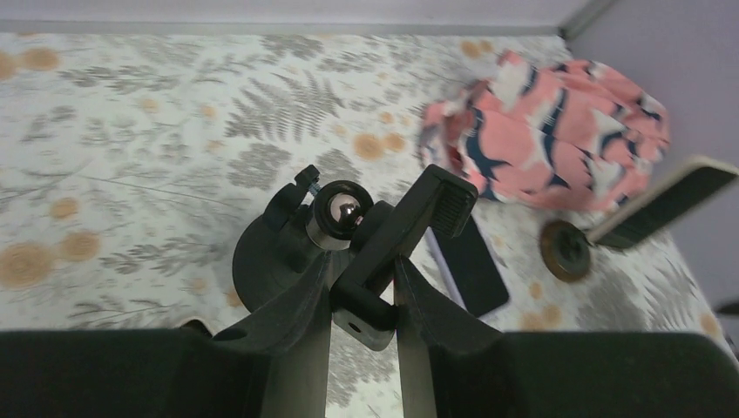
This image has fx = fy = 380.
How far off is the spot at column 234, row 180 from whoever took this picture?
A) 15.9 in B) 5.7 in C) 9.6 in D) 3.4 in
A
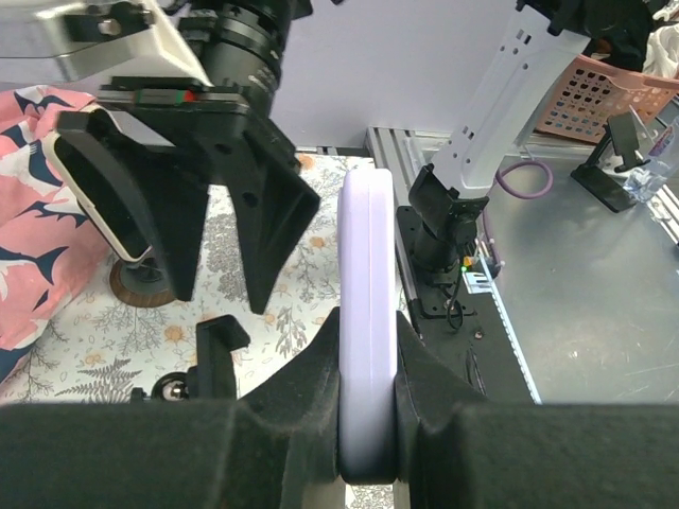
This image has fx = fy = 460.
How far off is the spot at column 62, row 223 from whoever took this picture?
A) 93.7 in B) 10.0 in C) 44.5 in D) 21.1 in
D
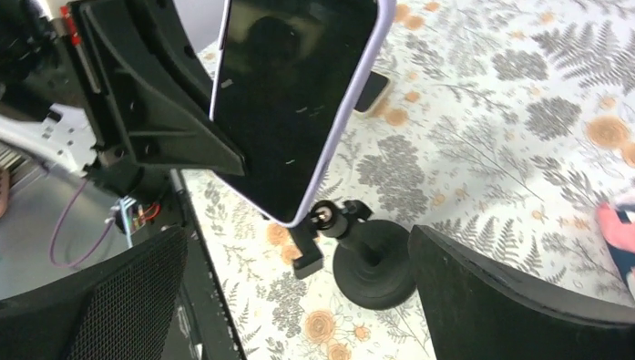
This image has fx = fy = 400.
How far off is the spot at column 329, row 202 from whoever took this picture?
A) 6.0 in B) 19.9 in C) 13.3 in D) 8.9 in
C
